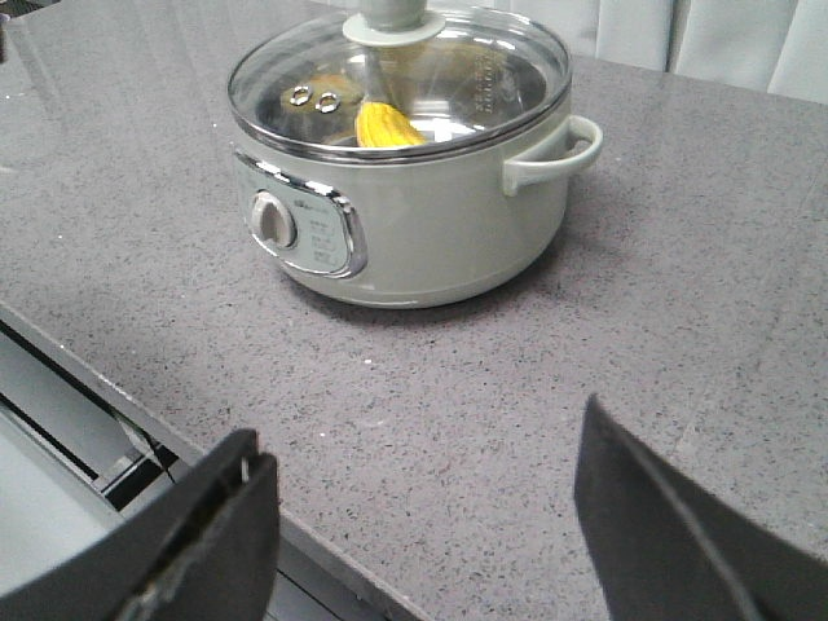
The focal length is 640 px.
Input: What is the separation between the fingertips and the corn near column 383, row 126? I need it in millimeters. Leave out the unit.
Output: 325
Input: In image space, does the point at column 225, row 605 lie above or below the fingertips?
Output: below
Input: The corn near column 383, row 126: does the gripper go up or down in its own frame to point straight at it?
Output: up
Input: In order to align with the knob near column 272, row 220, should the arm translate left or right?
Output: left
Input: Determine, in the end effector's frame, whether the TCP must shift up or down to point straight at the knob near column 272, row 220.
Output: down
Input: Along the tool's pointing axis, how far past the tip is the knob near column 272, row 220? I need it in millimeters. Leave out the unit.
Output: 305
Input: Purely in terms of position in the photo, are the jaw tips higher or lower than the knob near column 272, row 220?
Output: lower
